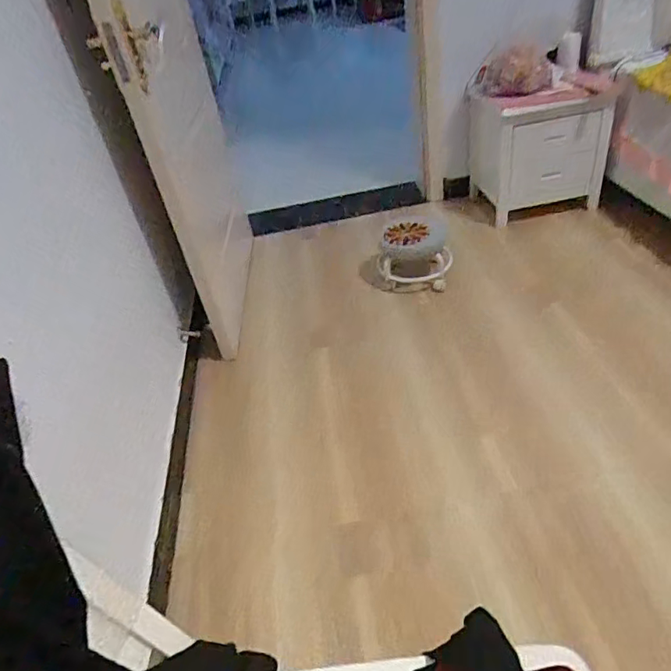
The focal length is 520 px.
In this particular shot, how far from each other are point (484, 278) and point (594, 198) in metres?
0.560

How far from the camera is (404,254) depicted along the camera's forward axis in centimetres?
181.2

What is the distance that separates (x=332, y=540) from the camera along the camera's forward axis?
125.1cm

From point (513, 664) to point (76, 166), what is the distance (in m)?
1.470

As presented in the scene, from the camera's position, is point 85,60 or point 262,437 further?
point 262,437

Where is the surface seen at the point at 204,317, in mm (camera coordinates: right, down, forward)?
(-433, -58, 1725)

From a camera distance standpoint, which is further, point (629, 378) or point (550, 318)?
point (550, 318)

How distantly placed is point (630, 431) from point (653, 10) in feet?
4.660

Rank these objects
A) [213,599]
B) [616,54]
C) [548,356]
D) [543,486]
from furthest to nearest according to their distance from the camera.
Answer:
1. [616,54]
2. [548,356]
3. [543,486]
4. [213,599]

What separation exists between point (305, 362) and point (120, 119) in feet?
2.763

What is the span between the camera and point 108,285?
1618 millimetres

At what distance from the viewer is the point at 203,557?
1.221 meters

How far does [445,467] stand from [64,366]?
1207 millimetres

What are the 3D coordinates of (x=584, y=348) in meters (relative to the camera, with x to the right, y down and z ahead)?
(0.743, 0.038, 1.562)

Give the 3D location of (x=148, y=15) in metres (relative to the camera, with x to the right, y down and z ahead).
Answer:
(-0.453, -0.776, 1.269)

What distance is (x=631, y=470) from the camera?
132.4 cm

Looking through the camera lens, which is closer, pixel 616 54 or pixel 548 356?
pixel 548 356

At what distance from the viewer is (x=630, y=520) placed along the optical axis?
1277 millimetres

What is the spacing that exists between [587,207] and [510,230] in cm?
32.9

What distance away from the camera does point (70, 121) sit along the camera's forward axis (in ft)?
4.325

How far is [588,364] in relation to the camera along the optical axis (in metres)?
1.516

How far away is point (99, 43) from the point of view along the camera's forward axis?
1.191 meters

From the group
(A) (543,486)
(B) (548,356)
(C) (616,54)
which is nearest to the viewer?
(A) (543,486)
